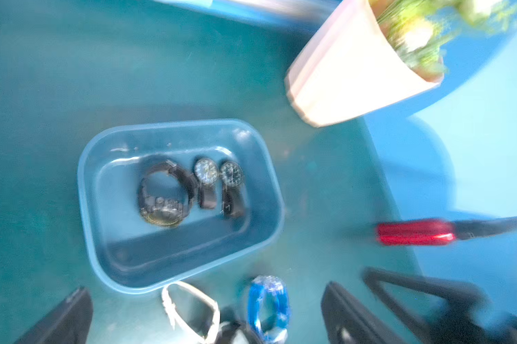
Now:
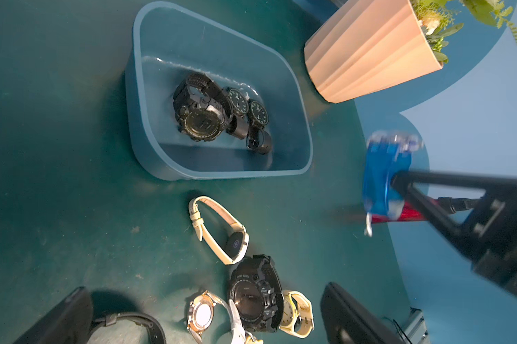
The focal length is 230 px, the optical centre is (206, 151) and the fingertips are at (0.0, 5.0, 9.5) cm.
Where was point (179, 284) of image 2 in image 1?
out of view
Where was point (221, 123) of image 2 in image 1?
[185, 207]
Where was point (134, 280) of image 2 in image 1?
out of view
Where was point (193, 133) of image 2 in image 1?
[159, 223]
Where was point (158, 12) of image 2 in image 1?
[104, 140]
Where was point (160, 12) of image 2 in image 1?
[105, 139]
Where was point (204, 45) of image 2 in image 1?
[159, 138]
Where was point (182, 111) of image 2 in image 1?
[141, 211]
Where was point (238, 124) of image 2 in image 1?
[205, 198]
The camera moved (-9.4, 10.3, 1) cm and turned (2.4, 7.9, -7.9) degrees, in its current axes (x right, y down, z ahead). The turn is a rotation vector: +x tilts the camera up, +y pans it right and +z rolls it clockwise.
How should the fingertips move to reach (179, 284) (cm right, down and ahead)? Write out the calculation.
In image 1: out of view, so can't triangulate
Estimated depth ≈ 22.8 cm
Right of the camera ≈ -2.7 cm
Down from the camera ≈ 12.4 cm
From the fingertips = (right, down, depth) - fingertips = (-2.7, 12.4, 22.8) - (0.0, 5.0, 9.5) = (-2.7, 7.4, 13.3) cm
Would closing now pinch that exact spot? no
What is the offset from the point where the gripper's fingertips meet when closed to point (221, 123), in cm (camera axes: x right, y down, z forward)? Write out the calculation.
In image 1: (185, 207)
Lens distortion: small
Without the rotation = (185, 207) rotated by (-2.4, -7.9, 7.9) degrees = (144, 213)
Parallax in y = 213 - 123 = 90 px
Pixels from centre = 213 - 151 = 62 px
Depth = (focal length · move down - pixels from centre · move ahead) / parallax = (230 · 10.3 - 62 · 1) / 90 = (2369 - 62) / 90 = 2307 / 90 = 25.6 cm
Right of the camera ≈ 1.7 cm
Down from the camera ≈ -2.9 cm
From the fingertips = (right, down, depth) - fingertips = (1.7, -2.9, 25.6) - (0.0, 5.0, 9.5) = (1.7, -7.9, 16.1) cm
Would closing now pinch that exact spot? no
